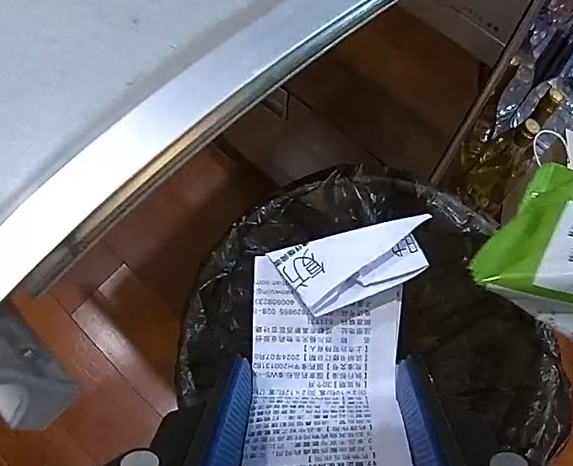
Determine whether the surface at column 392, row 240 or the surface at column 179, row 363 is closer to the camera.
The surface at column 392, row 240 is closer to the camera.
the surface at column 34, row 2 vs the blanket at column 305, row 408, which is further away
This photo doesn't show any blanket.
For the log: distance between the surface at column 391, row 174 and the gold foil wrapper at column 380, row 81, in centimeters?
This photo doesn't show any gold foil wrapper.
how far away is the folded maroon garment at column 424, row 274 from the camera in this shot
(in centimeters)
I don't see a folded maroon garment.
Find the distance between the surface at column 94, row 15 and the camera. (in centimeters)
Maybe 15.5 cm.
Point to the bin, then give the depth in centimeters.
column 530, row 398, 32.5 cm
